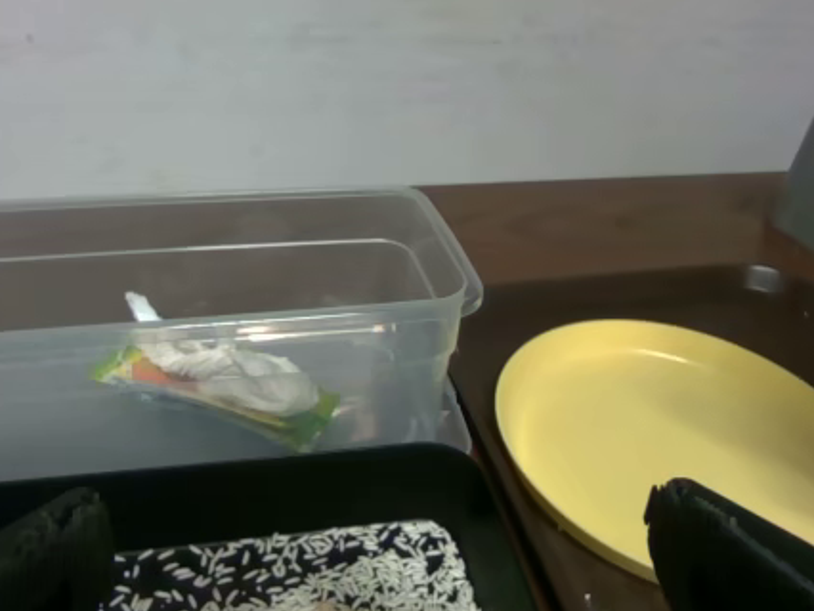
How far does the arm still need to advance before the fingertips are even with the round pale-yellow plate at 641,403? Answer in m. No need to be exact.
0.22 m.
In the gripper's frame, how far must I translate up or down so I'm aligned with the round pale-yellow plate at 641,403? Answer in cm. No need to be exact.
14 cm down.
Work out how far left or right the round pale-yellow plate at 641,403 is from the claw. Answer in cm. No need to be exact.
15 cm right.
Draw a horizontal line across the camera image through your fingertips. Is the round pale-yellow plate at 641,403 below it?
No.
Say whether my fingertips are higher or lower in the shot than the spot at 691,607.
Higher.
